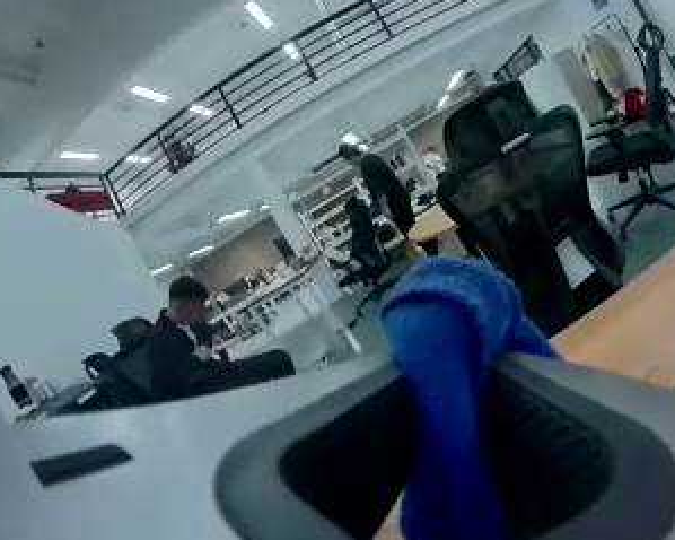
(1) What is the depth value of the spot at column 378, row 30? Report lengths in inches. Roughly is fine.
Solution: Roughly 161 in.
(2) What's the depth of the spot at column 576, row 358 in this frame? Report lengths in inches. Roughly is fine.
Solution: Roughly 15 in.
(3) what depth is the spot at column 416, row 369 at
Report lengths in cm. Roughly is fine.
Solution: Roughly 10 cm.
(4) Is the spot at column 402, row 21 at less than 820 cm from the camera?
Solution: Yes.
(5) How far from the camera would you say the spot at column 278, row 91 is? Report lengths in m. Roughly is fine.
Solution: Roughly 4.69 m.
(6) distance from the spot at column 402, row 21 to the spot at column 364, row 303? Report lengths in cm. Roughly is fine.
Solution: Roughly 390 cm.
